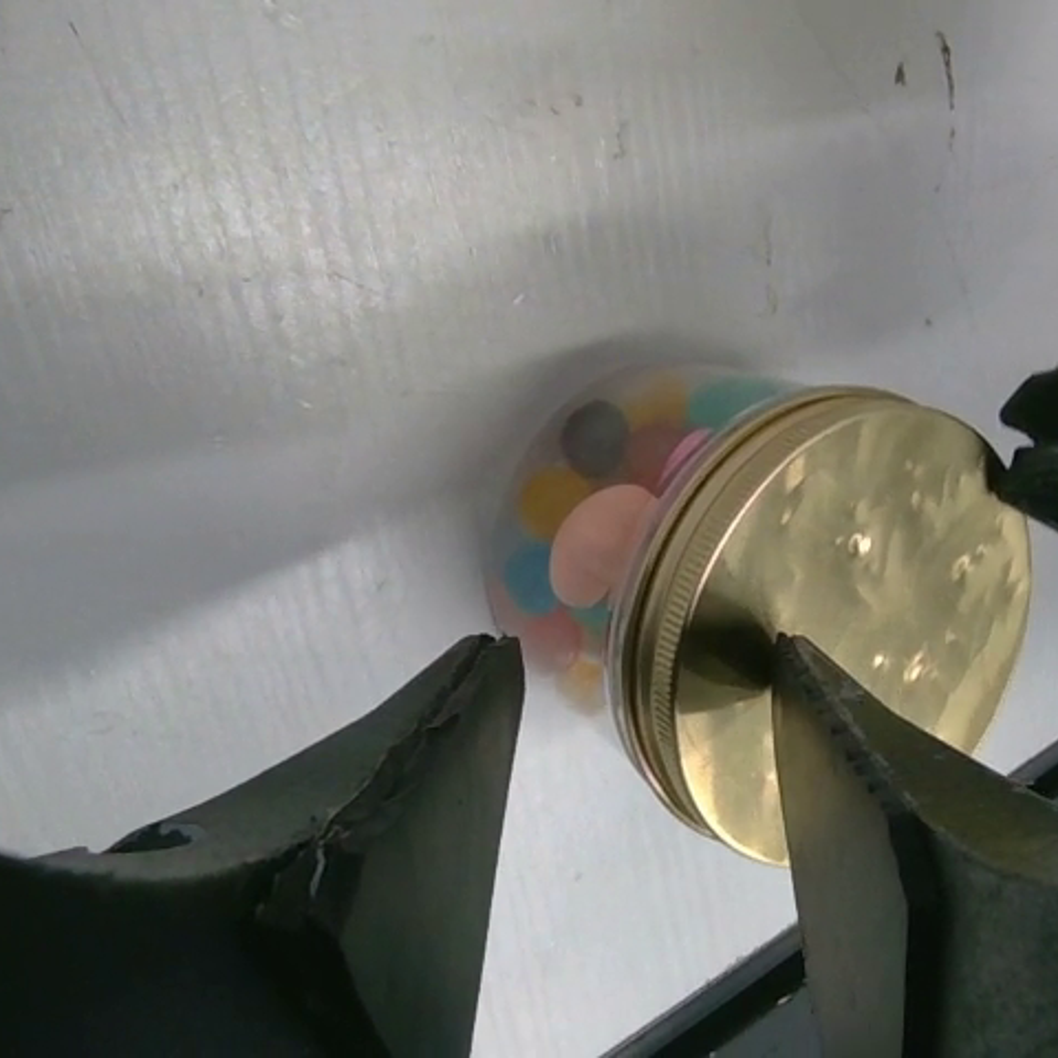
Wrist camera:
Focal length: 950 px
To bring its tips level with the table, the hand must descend five centimetres.
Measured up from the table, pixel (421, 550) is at zero centimetres.
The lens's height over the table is sixteen centimetres.
